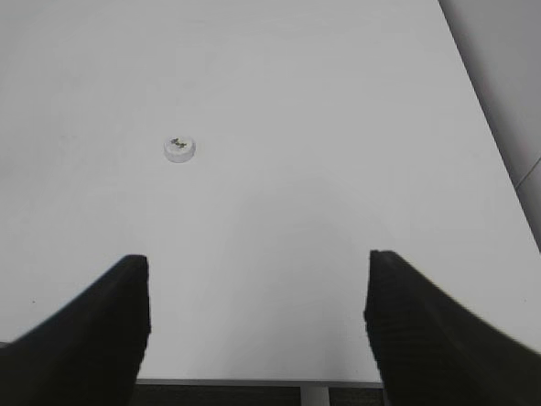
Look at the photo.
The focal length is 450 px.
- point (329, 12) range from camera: 0.601 metres
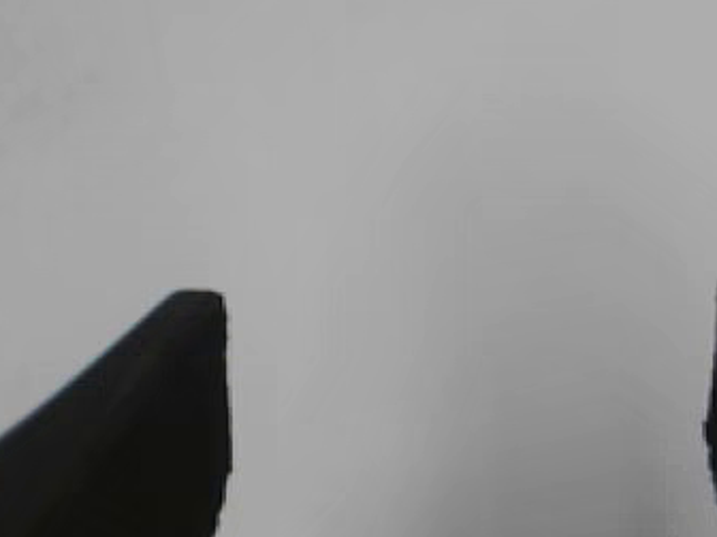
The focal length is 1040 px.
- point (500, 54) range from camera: 0.448 metres
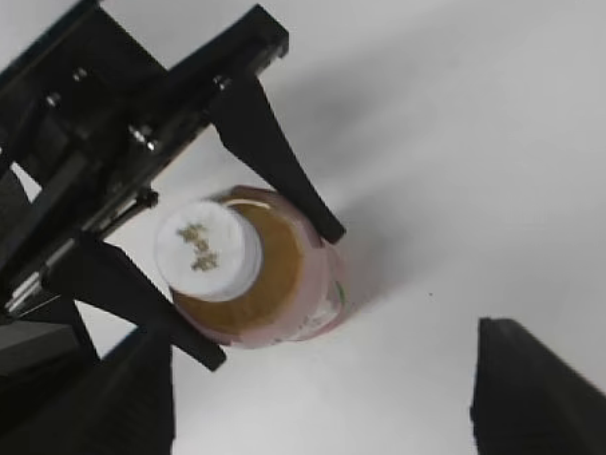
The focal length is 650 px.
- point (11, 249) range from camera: 0.253 metres
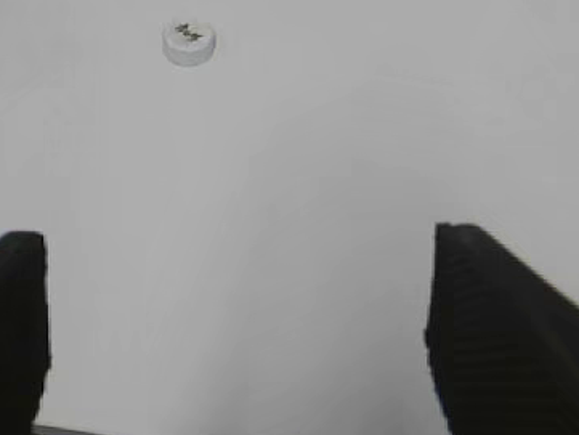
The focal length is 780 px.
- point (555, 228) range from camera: 0.410 metres
